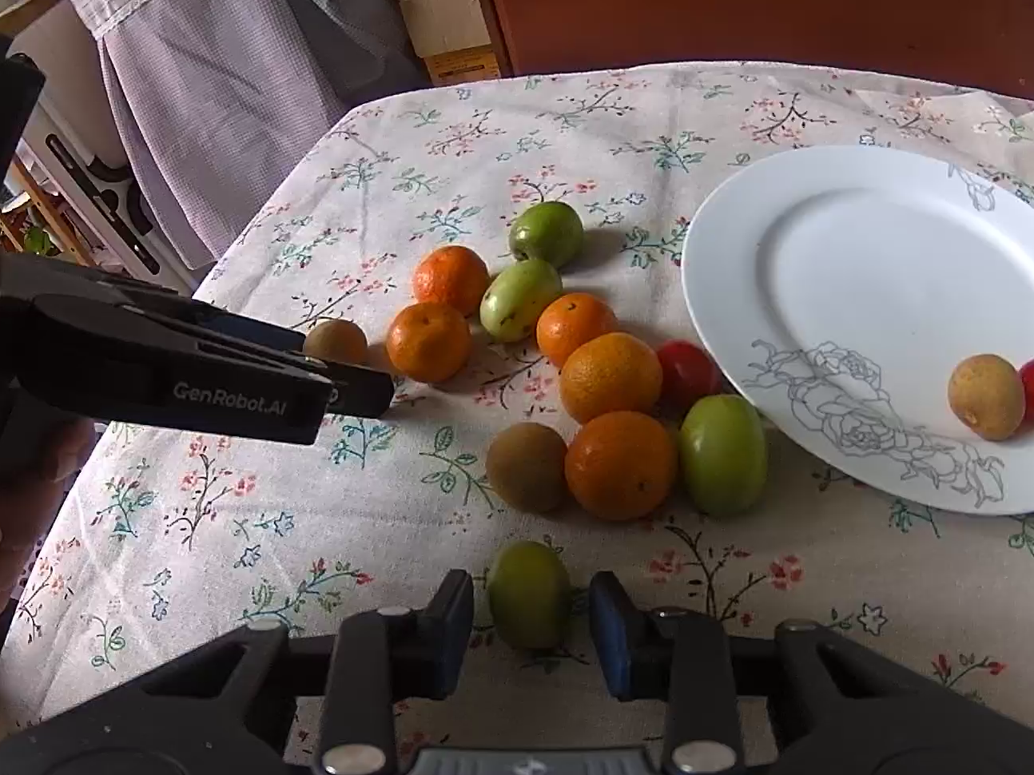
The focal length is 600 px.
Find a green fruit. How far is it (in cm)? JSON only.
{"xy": [720, 436], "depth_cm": 16.5}
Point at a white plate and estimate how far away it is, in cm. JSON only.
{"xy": [845, 274], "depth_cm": 21.3}
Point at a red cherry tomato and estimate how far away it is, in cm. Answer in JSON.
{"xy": [689, 371], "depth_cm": 19.0}
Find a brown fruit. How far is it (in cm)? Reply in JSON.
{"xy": [986, 393], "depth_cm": 14.8}
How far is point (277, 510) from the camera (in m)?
0.215
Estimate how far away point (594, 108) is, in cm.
33.4
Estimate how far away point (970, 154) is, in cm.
24.2
